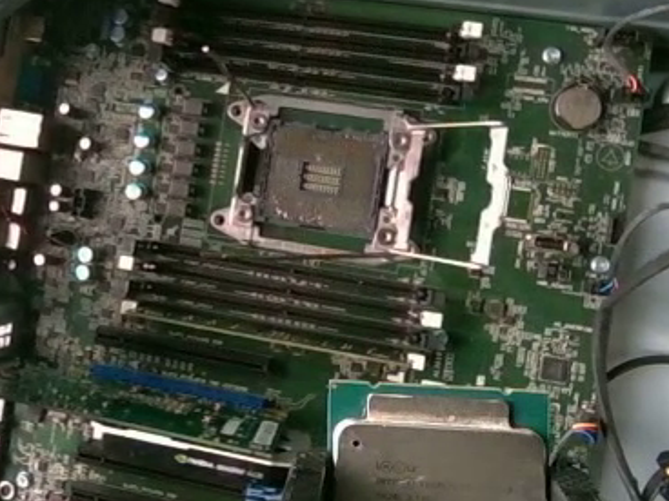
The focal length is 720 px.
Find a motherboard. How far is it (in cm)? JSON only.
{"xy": [302, 191], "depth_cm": 34.8}
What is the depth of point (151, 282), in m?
0.36
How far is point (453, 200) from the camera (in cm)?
33.7
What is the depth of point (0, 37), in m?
0.34
